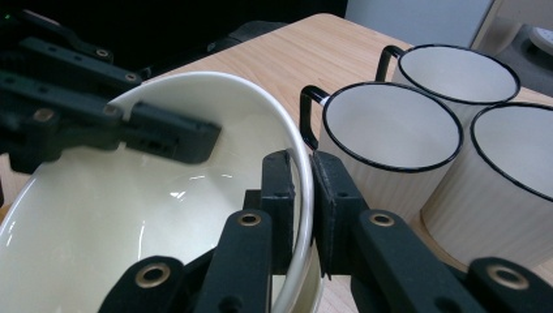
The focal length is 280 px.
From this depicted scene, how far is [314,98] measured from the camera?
228mm

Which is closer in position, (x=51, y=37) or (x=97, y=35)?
(x=51, y=37)

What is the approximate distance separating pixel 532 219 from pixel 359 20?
1.74 metres

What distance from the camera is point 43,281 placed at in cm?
10.2

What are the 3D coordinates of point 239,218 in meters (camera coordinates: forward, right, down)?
(0.068, -0.009, 0.015)

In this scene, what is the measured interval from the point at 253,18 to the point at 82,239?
1709 millimetres

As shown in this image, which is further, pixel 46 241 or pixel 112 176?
pixel 112 176

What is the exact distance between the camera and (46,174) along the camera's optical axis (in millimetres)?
112

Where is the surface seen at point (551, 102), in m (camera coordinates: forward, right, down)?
(0.343, 0.335, -0.066)

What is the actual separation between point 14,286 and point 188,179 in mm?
90

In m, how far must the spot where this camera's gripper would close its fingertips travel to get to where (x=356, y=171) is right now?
0.07

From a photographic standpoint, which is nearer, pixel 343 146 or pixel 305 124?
pixel 343 146

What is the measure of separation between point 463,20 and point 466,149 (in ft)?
4.67

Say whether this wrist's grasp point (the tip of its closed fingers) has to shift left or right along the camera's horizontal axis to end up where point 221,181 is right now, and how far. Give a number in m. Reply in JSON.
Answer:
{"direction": "left", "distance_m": 0.042}

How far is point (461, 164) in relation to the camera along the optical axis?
0.18 meters

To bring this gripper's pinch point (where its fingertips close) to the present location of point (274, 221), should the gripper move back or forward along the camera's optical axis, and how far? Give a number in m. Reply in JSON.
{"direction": "back", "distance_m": 0.038}

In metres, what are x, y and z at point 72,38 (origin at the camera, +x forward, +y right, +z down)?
(0.146, -0.106, -0.061)

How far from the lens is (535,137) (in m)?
0.19

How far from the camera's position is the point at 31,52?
0.410 ft

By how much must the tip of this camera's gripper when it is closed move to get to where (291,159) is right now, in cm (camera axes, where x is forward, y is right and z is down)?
(-1.6, -0.3, -0.5)

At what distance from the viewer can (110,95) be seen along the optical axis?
147 mm

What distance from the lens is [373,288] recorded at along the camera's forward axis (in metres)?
0.06

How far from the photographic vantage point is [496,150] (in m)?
0.20

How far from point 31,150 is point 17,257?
37 mm

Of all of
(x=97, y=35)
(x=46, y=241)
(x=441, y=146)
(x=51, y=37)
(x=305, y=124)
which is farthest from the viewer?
(x=97, y=35)

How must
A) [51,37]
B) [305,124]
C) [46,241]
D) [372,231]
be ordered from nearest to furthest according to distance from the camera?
1. [372,231]
2. [46,241]
3. [51,37]
4. [305,124]

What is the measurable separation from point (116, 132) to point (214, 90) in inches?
1.85
